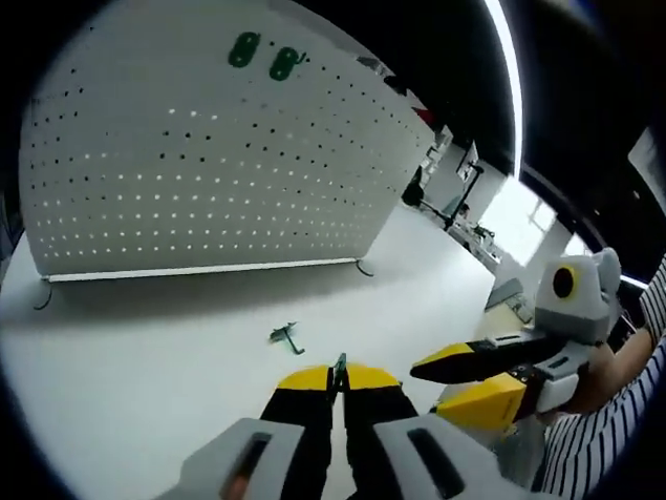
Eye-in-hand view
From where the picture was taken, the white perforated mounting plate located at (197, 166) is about 21.3 centimeters away.
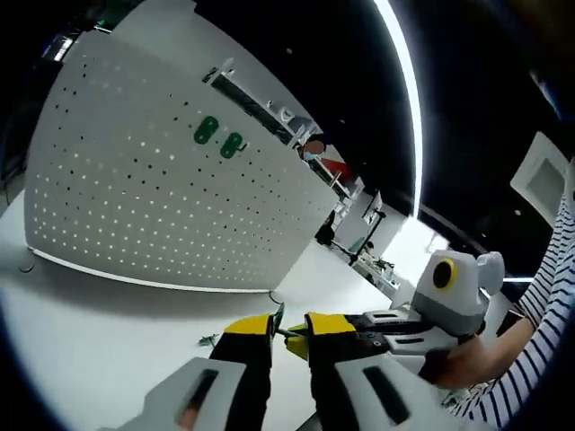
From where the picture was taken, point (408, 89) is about 117.5 centimeters away.
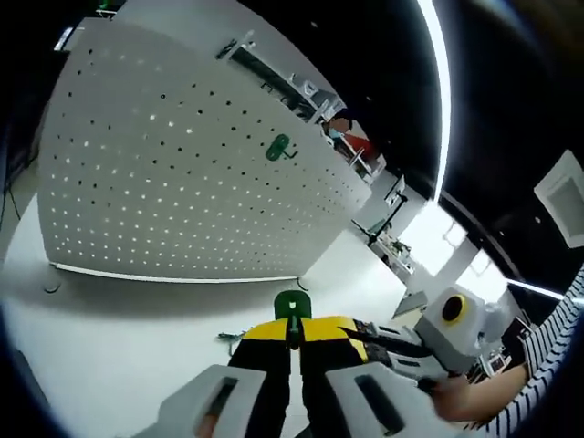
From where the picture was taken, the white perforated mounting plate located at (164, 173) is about 20.0 centimeters away.
